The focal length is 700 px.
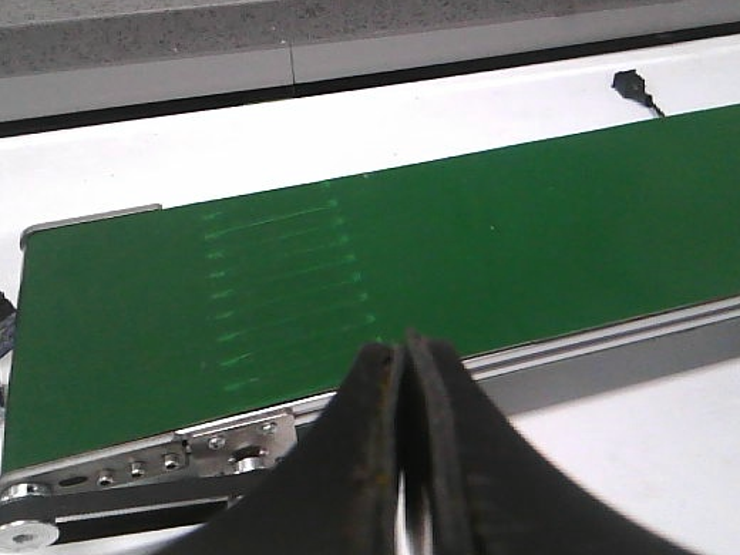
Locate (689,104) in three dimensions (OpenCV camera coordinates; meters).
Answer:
(0.278, -0.150, 0.595)

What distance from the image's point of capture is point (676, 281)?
15.32 inches

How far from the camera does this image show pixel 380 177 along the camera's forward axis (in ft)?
1.46

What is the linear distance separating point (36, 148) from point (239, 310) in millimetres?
294

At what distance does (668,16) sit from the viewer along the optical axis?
63.4 cm

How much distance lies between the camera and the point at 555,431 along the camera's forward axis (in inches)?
16.23

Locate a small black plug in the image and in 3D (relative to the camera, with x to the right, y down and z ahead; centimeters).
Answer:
(629, 83), at (22.7, -17.0, 59.8)

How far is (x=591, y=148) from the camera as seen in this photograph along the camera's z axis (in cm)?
46.0

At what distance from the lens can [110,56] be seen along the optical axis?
1.785 ft

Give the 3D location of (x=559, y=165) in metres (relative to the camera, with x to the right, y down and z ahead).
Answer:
(0.124, -0.073, 0.450)

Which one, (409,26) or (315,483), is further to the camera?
(409,26)

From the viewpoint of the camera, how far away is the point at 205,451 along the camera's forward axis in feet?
1.12

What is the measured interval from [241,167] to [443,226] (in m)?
0.21

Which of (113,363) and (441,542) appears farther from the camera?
(113,363)

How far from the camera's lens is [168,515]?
0.34 meters

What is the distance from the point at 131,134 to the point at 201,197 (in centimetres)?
9.9

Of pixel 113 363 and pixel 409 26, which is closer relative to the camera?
pixel 113 363

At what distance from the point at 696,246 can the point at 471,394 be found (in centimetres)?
36.0
